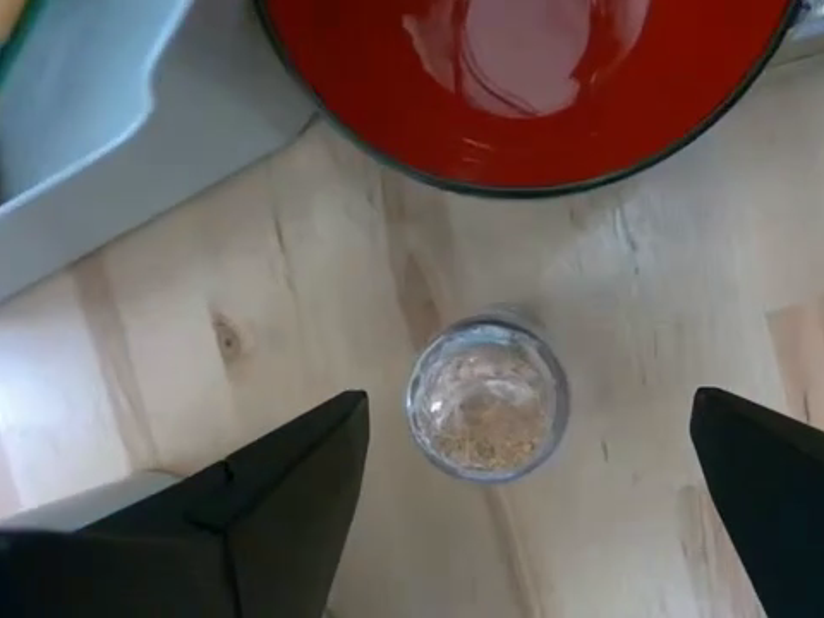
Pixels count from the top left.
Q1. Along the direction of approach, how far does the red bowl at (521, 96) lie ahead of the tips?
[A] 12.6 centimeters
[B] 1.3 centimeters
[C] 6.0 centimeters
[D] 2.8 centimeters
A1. [C]

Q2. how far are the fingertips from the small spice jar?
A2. 1.4 centimeters

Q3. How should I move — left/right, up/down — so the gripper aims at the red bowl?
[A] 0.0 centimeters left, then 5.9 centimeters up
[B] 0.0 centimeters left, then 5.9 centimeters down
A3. [A]

